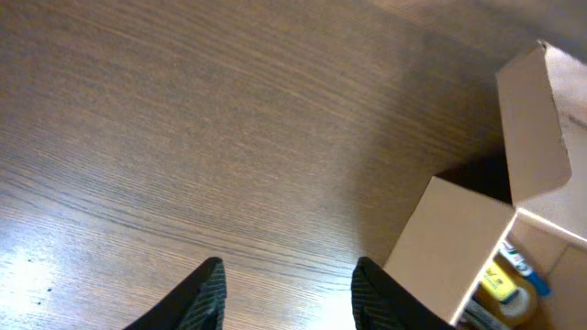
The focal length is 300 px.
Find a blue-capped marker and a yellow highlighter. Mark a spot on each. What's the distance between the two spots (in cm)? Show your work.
Blue-capped marker: pixel (508, 251), depth ≈ 31.1 cm
Yellow highlighter: pixel (498, 283), depth ≈ 30.3 cm
Offset across the image ≈ 3.5 cm
Depth offset = 31.1 - 30.3 = 0.8 cm
Straight-line distance = √(offset across the image² + depth offset²) = √(3.5² + 0.8²) = 3.6 cm
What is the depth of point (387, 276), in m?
0.08
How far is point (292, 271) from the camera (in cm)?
30.4
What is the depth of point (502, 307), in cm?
31.4
